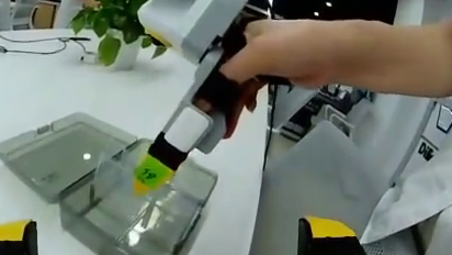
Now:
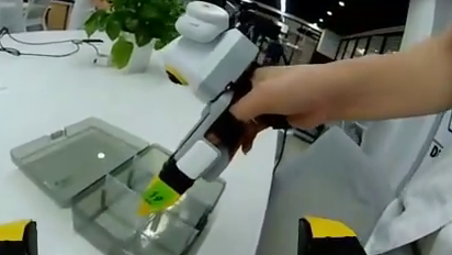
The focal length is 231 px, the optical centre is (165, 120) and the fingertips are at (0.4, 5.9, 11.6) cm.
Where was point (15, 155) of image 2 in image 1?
[1, 150]
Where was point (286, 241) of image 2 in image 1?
[281, 237]
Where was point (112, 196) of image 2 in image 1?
[101, 191]
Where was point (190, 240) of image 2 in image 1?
[183, 235]
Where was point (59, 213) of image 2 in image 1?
[46, 209]
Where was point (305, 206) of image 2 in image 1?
[295, 204]
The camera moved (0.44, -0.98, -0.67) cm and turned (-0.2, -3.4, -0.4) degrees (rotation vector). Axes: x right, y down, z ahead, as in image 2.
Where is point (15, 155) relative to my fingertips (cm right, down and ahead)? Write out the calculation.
Same point in image 1: (1, 150)
Lens distortion: too large to triangulate
Depth by eye ≈ 23.7 cm
Right of the camera ≈ -18.2 cm
Down from the camera ≈ 4.3 cm
From the fingertips = (right, down, depth) - fingertips = (-18.2, 4.3, 23.7) - (0.4, 5.9, 11.6) = (-18.6, -1.6, 12.1) cm
Between the fingers? no
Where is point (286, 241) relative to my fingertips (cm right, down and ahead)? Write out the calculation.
Same point in image 1: (281, 237)
Lens distortion: too large to triangulate
Depth by eye ≈ 24.1 cm
Right of the camera ≈ 15.9 cm
Down from the camera ≈ 15.8 cm
From the fingertips = (right, down, depth) - fingertips = (15.9, 15.8, 24.1) - (0.4, 5.9, 11.6) = (15.5, 9.9, 12.5) cm
Between the fingers? no
